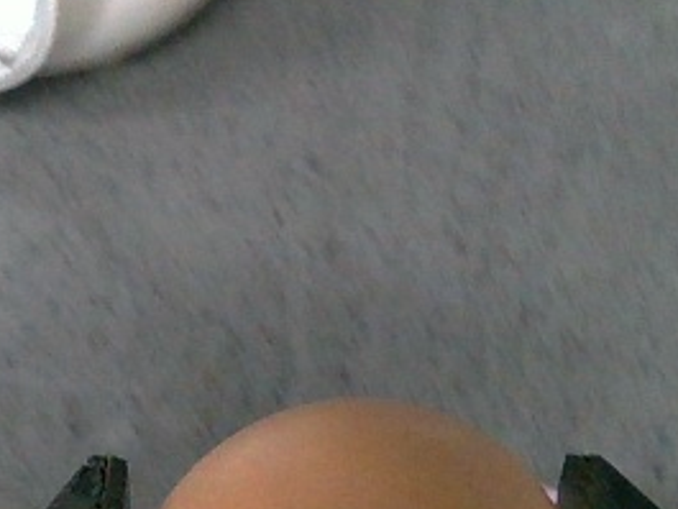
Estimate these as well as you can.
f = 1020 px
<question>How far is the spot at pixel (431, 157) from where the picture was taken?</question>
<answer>31.2 centimetres</answer>
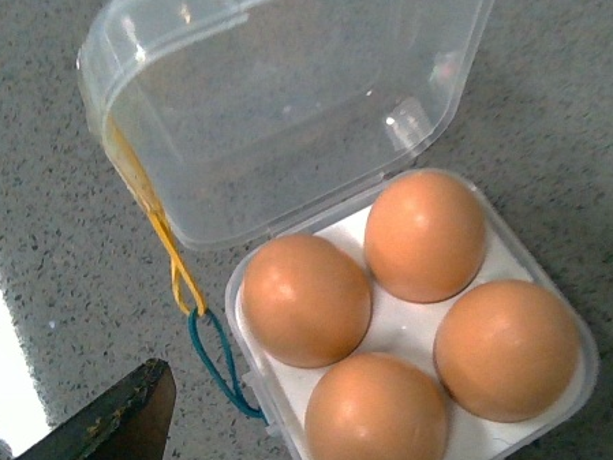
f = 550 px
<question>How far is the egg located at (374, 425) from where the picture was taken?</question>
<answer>14.0 centimetres</answer>
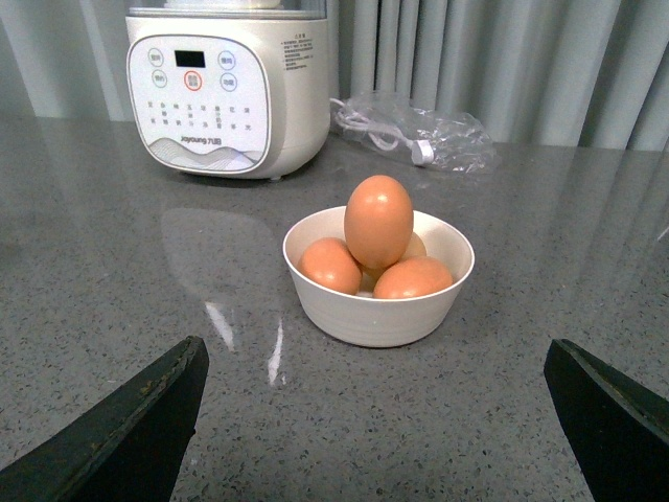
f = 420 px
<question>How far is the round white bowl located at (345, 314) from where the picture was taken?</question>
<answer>23.3 centimetres</answer>
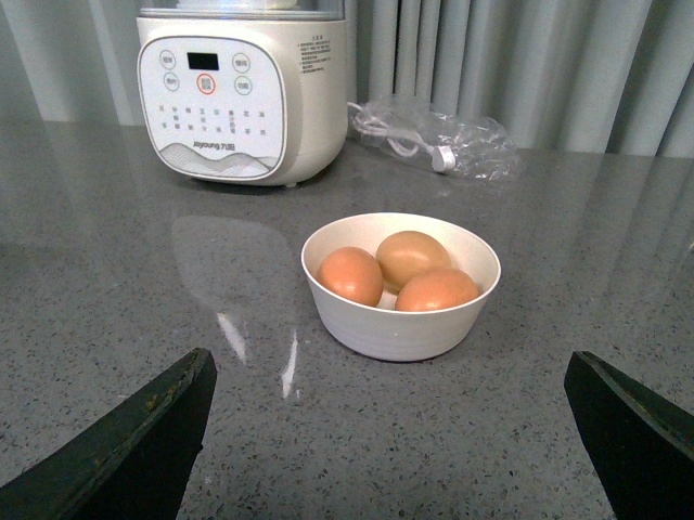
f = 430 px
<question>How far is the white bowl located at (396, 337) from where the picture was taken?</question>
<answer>23.1 centimetres</answer>
